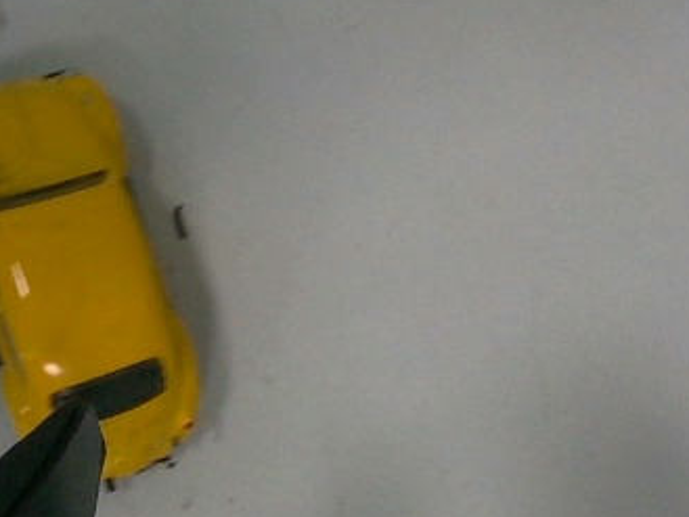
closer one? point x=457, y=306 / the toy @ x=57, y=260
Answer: Between the toy @ x=57, y=260 and point x=457, y=306, the nearer to the camera turns out to be the toy @ x=57, y=260.
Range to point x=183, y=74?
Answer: In this image, the depth of point x=183, y=74 is roughly 25.9 centimetres.
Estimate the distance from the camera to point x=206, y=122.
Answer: The camera's distance to point x=206, y=122 comes out to 25.8 centimetres.
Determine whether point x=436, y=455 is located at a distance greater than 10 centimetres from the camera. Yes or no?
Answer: Yes
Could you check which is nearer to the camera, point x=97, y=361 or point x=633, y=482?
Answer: In the comparison between point x=97, y=361 and point x=633, y=482, the closer to the camera is point x=97, y=361.
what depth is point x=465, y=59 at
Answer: Relative to the camera, point x=465, y=59 sits at a depth of 29.7 centimetres.
